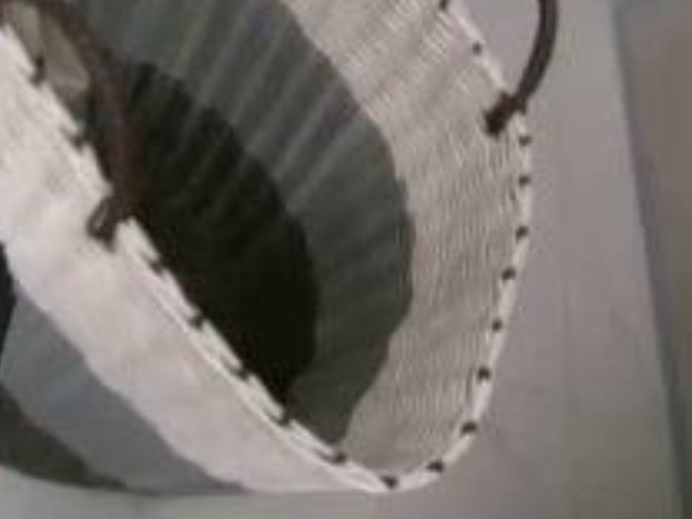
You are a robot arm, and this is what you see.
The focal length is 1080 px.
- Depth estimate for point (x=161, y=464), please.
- 70.8cm
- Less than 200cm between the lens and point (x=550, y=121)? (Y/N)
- Y
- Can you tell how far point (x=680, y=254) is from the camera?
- 135.2cm
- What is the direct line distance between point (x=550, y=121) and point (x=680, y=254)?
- 23.8cm
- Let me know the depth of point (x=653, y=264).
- 138.2cm
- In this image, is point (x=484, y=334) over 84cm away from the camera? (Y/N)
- N
